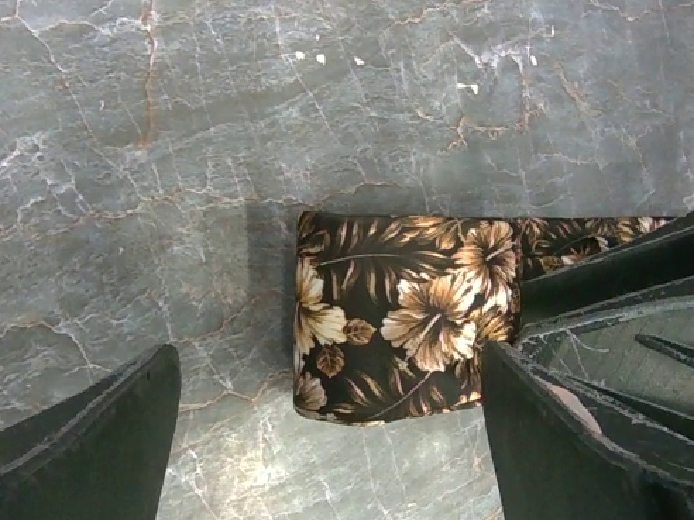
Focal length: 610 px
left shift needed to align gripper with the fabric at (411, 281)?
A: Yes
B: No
B: No

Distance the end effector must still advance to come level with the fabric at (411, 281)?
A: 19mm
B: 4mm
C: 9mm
A: 19mm

